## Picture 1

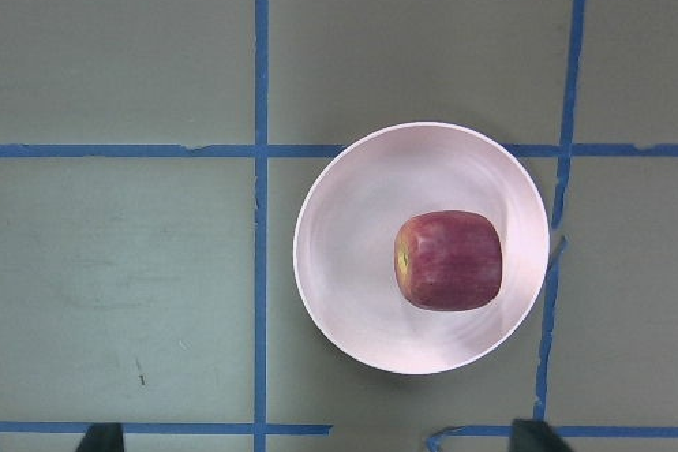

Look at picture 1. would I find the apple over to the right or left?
right
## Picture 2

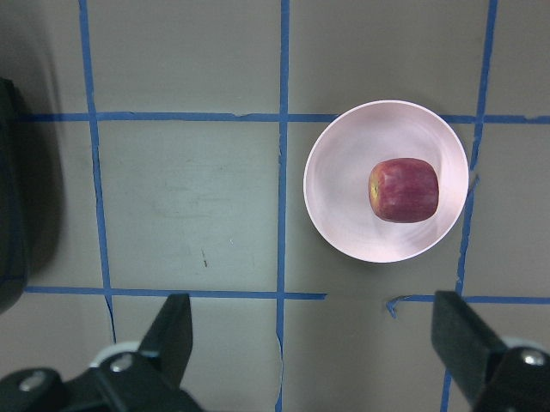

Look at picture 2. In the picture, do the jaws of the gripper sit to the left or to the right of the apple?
left
